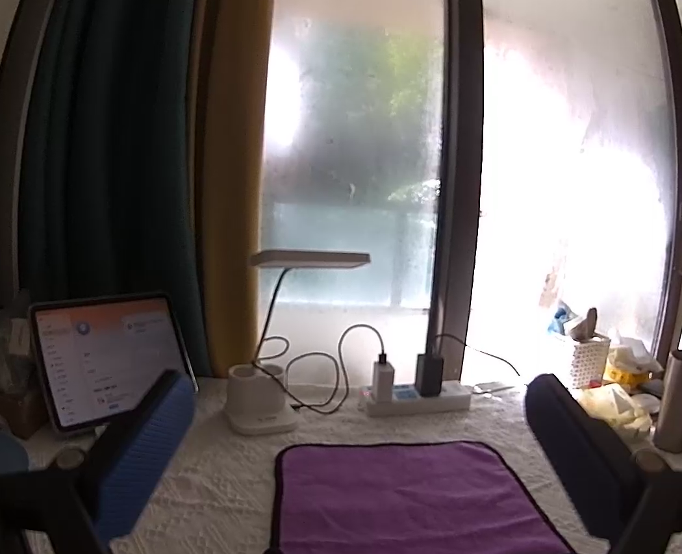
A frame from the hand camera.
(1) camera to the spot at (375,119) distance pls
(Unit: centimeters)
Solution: 77.2 centimeters
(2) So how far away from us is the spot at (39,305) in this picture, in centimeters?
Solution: 42.3 centimeters
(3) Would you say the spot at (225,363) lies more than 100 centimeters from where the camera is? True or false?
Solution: false
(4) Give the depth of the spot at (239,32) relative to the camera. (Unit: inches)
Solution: 20.7 inches
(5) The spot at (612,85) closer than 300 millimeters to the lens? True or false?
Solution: false
